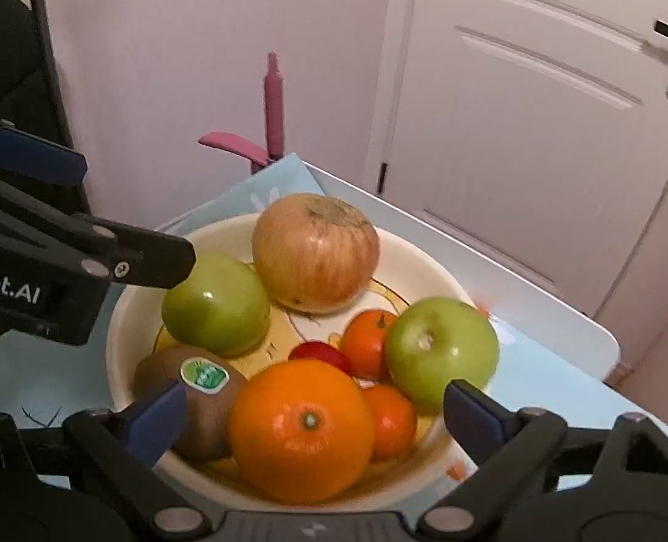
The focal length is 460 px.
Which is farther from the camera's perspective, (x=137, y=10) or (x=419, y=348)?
(x=137, y=10)

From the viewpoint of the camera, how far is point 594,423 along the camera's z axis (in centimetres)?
24.2

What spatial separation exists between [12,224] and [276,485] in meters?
0.128

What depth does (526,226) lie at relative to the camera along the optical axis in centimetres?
117.8

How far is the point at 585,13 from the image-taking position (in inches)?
31.55

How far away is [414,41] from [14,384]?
1199 mm

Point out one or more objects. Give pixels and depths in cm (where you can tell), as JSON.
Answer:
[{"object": "cream bowl", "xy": [119, 323], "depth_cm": 22.0}, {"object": "big red-yellow apple", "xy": [313, 253], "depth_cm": 23.9}, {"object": "blue daisy cloth", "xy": [15, 380], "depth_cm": 21.1}, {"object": "large orange", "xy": [302, 431], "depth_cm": 15.9}, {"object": "red fruit", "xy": [316, 351]}, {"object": "stickered kiwi", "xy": [195, 391]}]

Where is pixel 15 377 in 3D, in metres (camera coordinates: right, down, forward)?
(-0.181, 0.060, 0.212)

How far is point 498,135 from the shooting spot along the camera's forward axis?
1108mm

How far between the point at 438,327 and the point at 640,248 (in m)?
1.066

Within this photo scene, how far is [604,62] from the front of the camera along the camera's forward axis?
83.1cm

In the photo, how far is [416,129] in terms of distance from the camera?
1.257 meters

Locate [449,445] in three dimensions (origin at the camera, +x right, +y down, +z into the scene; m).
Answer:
(0.052, 0.077, 0.190)

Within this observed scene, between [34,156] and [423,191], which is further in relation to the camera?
[423,191]

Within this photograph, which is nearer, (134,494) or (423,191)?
(134,494)

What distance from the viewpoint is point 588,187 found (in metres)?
1.007

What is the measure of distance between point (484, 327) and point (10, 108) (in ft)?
1.679

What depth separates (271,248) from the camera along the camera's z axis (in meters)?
0.247
